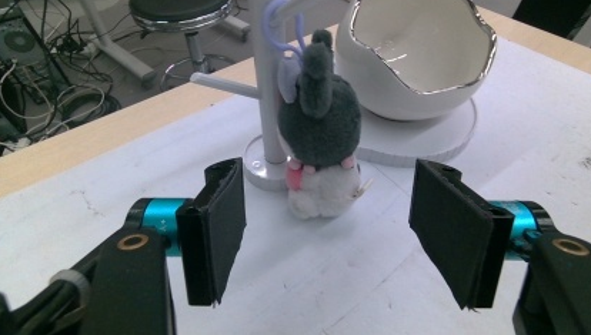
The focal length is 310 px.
The plush toy at x=320, y=130 from the point at x=254, y=193, distance?
0.099 m
Which lies at a shorter distance from the camera: the point at x=373, y=104 or the plush toy at x=320, y=130?
the plush toy at x=320, y=130
How much farther from the viewer is the point at x=23, y=104 than the point at x=488, y=218?
1.191 m
the point at x=199, y=137 further than 0.59 m from cam
(Y/N)
N
Range to the point at x=110, y=146?
0.314 m
So how far away from us is the point at x=254, y=193 in this picture?
0.260 m
Could you estimate how far the point at x=536, y=60 is from the camera?
0.396 m
